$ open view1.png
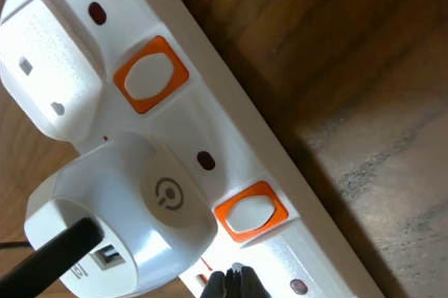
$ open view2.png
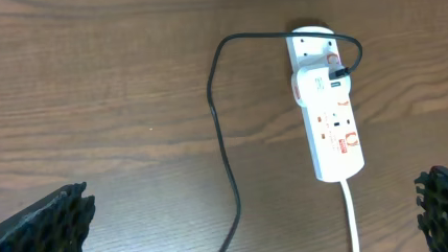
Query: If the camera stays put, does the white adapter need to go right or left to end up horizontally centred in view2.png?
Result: Left
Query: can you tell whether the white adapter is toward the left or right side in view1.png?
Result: Left
